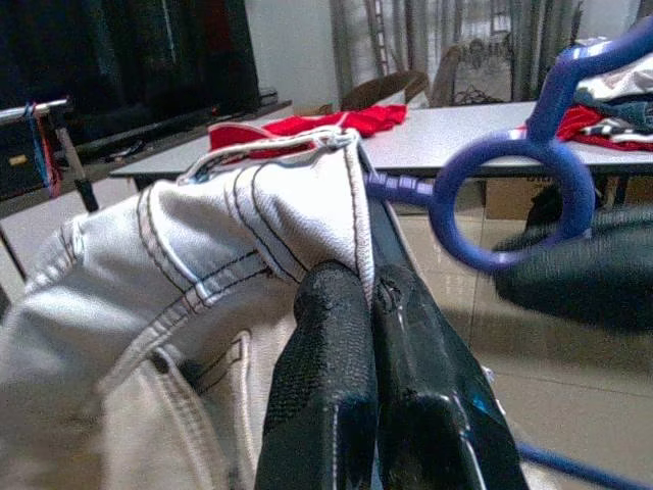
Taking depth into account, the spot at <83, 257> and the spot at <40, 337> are 31 millimeters apart.
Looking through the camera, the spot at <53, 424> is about 146 millimeters away.
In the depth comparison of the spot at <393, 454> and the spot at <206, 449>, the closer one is the spot at <393, 454>.
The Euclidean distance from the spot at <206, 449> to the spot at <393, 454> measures 82 millimeters.
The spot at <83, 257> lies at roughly 127 millimeters from the camera.
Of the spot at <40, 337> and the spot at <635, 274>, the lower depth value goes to the spot at <635, 274>.
